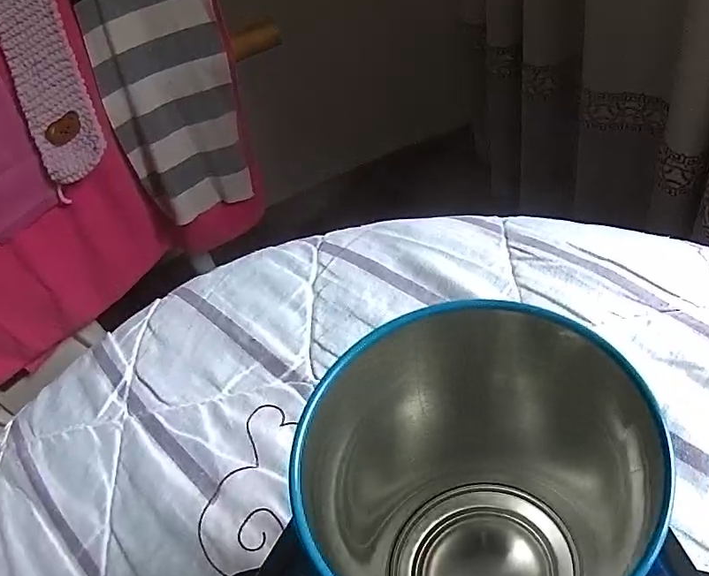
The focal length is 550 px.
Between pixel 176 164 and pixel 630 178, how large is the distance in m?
0.705

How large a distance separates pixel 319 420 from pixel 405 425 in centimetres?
2.7

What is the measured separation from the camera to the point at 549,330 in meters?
0.105

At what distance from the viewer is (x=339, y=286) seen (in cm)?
24.6

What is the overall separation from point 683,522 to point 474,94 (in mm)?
1108

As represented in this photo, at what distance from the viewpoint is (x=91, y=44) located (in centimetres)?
63.1

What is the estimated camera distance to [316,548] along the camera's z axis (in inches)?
3.35

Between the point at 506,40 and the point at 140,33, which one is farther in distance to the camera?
the point at 506,40

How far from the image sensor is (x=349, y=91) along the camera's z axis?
116.3cm

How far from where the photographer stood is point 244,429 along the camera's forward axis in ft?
0.680

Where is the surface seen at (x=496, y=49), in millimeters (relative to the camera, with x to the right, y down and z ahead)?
(236, -450, 919)

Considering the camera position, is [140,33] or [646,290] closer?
[646,290]

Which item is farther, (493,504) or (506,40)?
(506,40)

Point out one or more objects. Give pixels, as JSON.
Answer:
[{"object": "cup", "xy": [482, 478]}]

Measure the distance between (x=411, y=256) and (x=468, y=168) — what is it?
113.8 centimetres

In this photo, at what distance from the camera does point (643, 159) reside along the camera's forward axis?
748mm

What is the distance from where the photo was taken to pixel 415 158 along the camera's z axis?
1.398m

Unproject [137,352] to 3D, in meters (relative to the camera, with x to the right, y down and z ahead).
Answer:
(-0.107, 0.027, 0.252)
